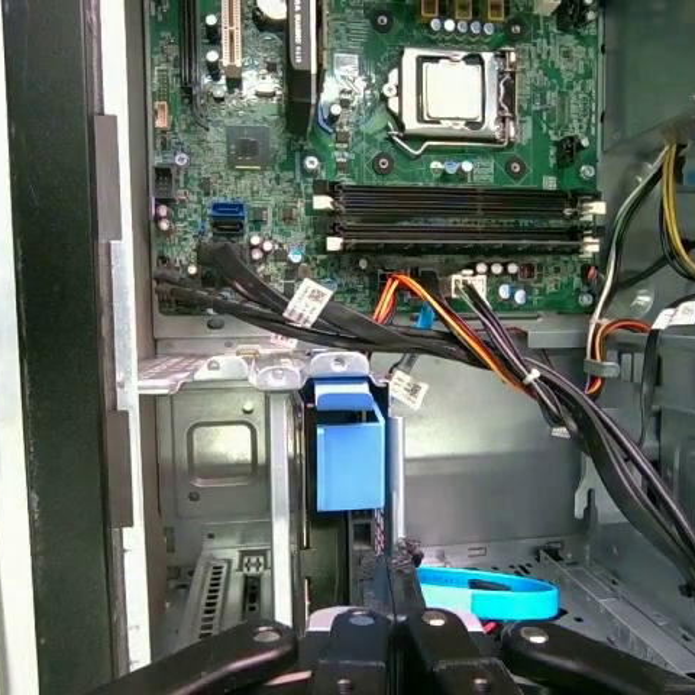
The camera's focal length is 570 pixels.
<question>The blue bracket at x=349, y=419 length?
a. 0.040 meters
b. 0.079 meters</question>
<answer>a</answer>
<question>0.04 meters wide hole, the blue bracket at x=349, y=419 pass or not
a. No
b. Yes</question>
<answer>b</answer>
<question>Work out how far the blue bracket at x=349, y=419 is from the camera's viewpoint.
a. 0.598 meters
b. 0.324 meters
c. 0.175 meters</question>
<answer>c</answer>
